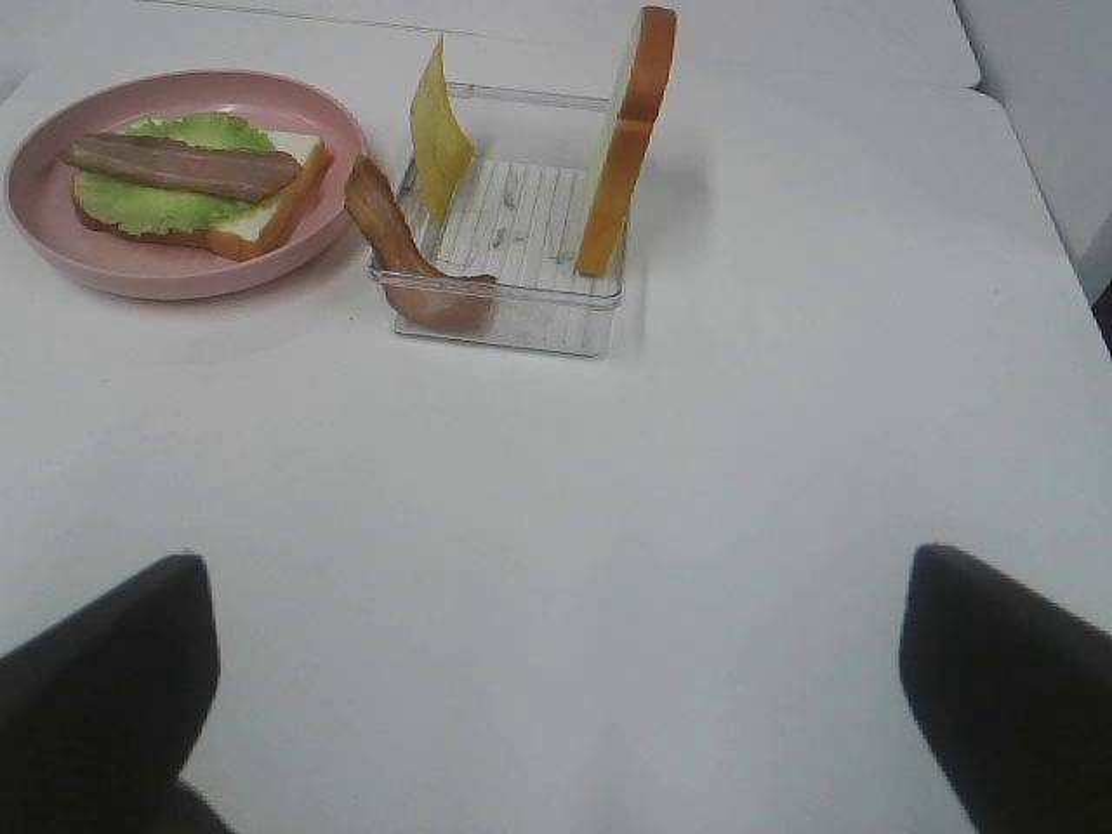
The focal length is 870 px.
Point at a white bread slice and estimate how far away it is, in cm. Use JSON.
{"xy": [647, 65], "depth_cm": 42.0}
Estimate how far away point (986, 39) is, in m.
0.709
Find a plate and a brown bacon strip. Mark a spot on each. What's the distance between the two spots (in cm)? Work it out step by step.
Plate: pixel (106, 261), depth ~ 49.5 cm
Brown bacon strip: pixel (148, 160), depth ~ 51.8 cm
Offset across the image ~ 6.4 cm
Depth offset = 51.8 - 49.5 = 2.3 cm
Distance = sqrt(offset across the image**2 + depth offset**2) = sqrt(6.4**2 + 2.3**2) = 6.8 cm
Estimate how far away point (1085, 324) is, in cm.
51.4
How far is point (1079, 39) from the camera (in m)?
0.566
